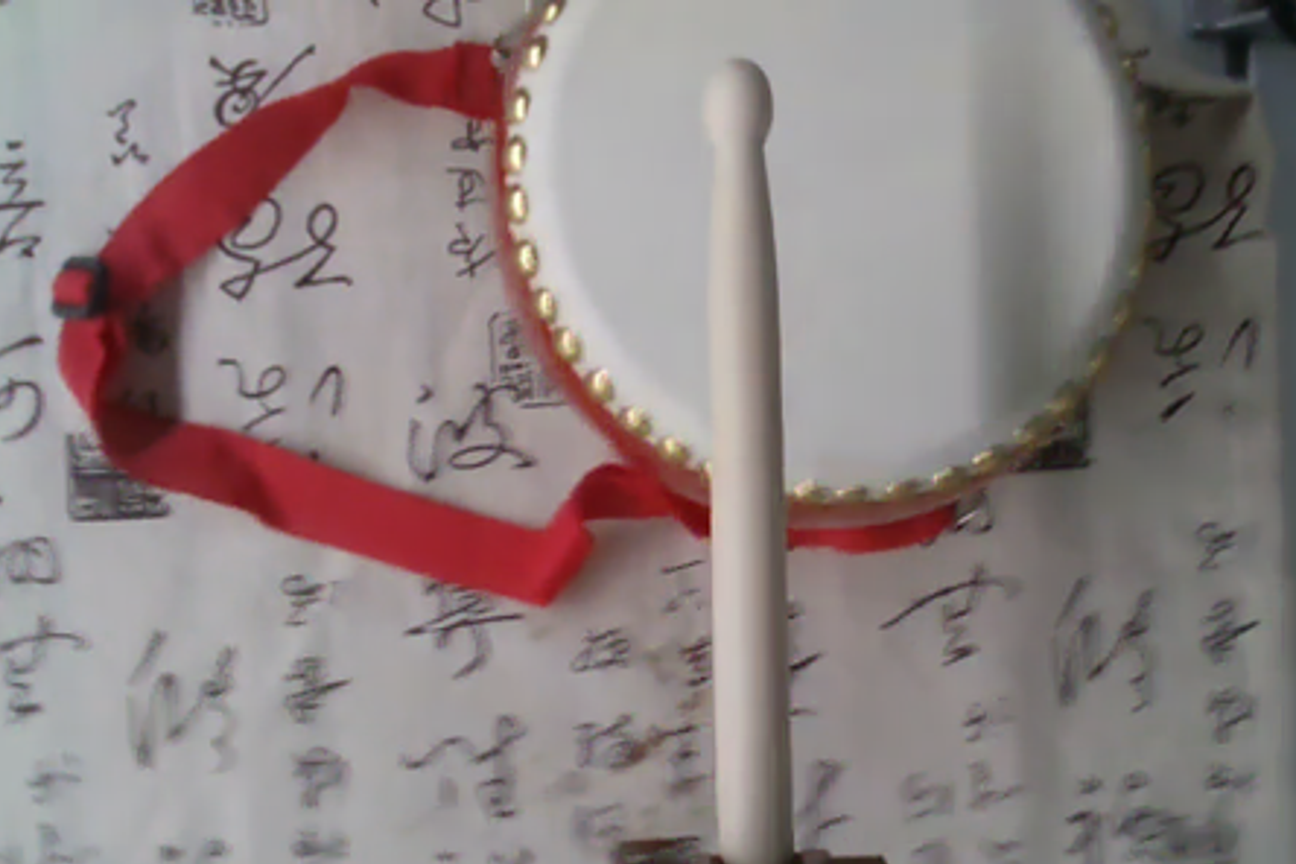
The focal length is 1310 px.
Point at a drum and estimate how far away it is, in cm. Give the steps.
Position in the image: (955, 150)
Edge pixels: (515, 262), (1139, 262)
Apparent span = 1139 - 515 = 624 px
Actual span ≈ 15.8 cm
Depth = focal length * actual span / apparent span = 1310 * 15.8 / 624 = 33.2 cm
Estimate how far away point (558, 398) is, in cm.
43.6
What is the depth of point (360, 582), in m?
0.435
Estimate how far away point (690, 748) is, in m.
0.443
